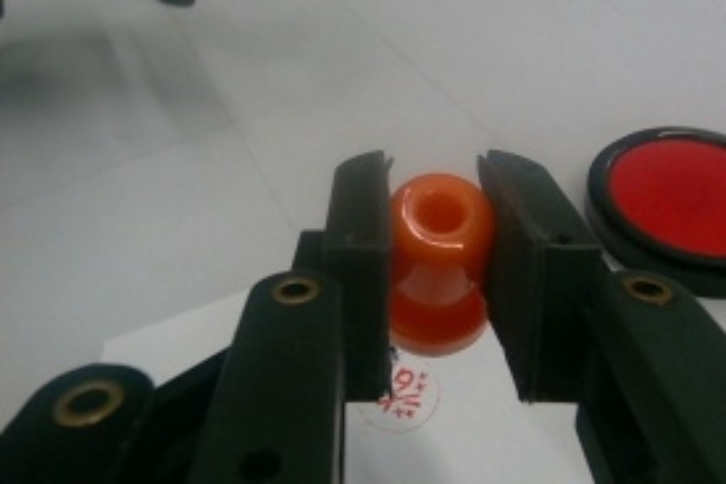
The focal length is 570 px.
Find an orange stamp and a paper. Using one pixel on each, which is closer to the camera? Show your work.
Orange stamp: at (435, 259), depth ≈ 8.4 cm
Paper: at (461, 406), depth ≈ 16.0 cm
Compare the depths: 8.4 < 16.0
Closer: orange stamp
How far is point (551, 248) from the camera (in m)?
0.069
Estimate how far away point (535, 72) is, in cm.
27.5
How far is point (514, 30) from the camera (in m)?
0.305
